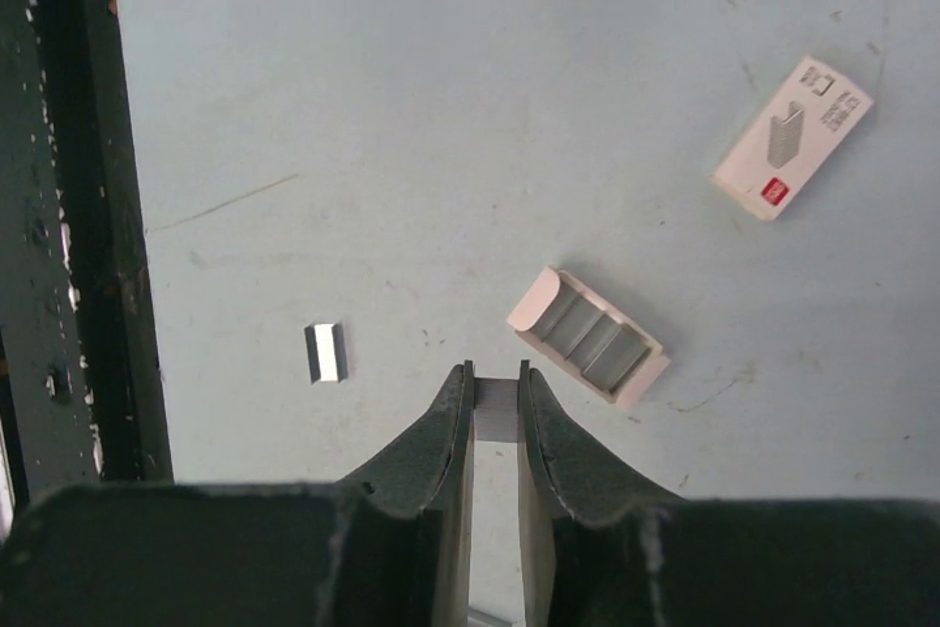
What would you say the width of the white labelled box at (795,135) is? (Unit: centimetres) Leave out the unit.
2.9
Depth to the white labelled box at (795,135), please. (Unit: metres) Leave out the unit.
0.207
